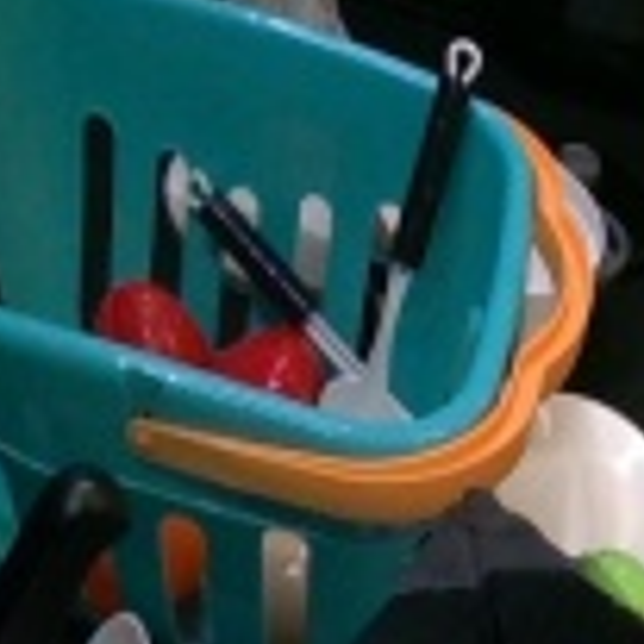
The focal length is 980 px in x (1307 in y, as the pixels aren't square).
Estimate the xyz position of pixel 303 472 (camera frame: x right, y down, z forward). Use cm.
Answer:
(-0.4, 2.9, 25.0)

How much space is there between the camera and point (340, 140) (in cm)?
39.9

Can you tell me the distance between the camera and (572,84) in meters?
0.67

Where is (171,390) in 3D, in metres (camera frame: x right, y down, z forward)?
(-0.037, 0.013, 0.255)

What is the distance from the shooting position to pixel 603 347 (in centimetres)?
50.1

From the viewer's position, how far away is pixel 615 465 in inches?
17.17

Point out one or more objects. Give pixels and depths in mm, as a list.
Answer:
- teal basket [115, 253]: 430 mm

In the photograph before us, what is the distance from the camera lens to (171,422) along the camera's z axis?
25.8cm

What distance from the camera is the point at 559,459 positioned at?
0.43 m

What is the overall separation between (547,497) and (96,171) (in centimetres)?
21.5

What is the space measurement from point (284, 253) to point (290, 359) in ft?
0.16

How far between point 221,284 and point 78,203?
64 mm

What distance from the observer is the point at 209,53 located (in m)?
0.40

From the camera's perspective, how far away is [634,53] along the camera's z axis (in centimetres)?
67.0
